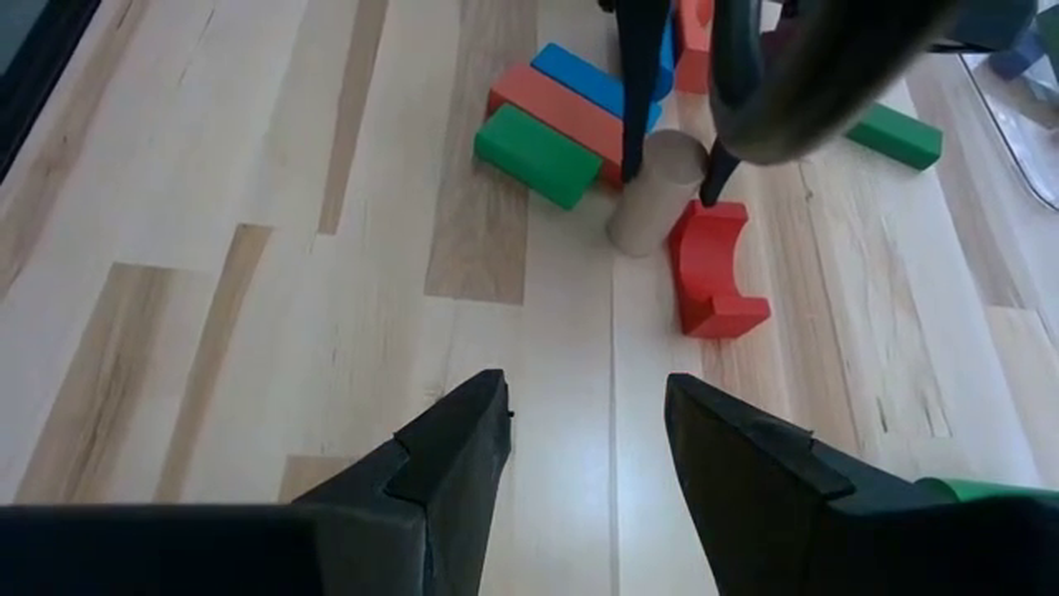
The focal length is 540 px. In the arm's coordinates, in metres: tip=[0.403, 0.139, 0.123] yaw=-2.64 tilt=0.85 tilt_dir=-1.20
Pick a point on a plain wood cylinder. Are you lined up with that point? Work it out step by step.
Plain wood cylinder: at (652, 204)
Where the gripper would land if lowered straight down: (519, 484)
Error right in the image ≈ 0.053 m
Error up in the image ≈ 0.113 m
Image right, in the arm's axes = (cos(yaw), sin(yaw)) = (cos(-2.64), sin(-2.64)) = (-0.877, -0.481)
Image up, in the arm's axes = (-sin(yaw), cos(yaw)) = (0.481, -0.877)
Move = error right × image right + error up × image up = 0.053 × (-0.877, -0.481) + 0.113 × (0.481, -0.877) = (0.008, -0.125) m
Goal = tip + move = (0.403, 0.139) + (0.008, -0.125) = (0.411, 0.014) m
Distance to move = √(0.008² + (-0.125)²) = 0.125 m
Lined up (within 0.02 m)? 0.125 ≥ 0.02, so no
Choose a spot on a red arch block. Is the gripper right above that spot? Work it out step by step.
Red arch block: at (722, 313)
Where the gripper would land if lowered straight down: (519, 484)
Error right in the image ≈ 0.086 m
Error up in the image ≈ 0.069 m
Image right, in the arm's axes = (cos(yaw), sin(yaw)) = (cos(-2.64), sin(-2.64)) = (-0.877, -0.481)
Image up, in the arm's axes = (-sin(yaw), cos(yaw)) = (0.481, -0.877)
Move = error right × image right + error up × image up = 0.086 × (-0.877, -0.481) + 0.069 × (0.481, -0.877) = (-0.042, -0.102) m
Goal = tip + move = (0.403, 0.139) + (-0.042, -0.102) = (0.361, 0.037) m
Distance to move = √((-0.042)² + (-0.102)²) = 0.110 m
Lined up (within 0.02 m)? 0.110 ≥ 0.02, so no
